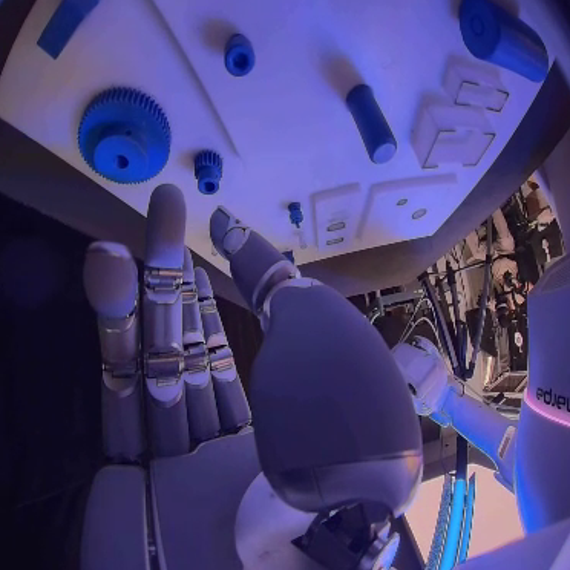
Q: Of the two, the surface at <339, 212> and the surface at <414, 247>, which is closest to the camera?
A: The surface at <339, 212>
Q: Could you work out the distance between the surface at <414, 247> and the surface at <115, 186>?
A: 479mm
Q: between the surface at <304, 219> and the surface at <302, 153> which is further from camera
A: The surface at <304, 219>
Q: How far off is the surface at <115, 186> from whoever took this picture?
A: 126mm
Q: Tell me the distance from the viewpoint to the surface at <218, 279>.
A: 371mm
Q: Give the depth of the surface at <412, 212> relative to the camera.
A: 244mm
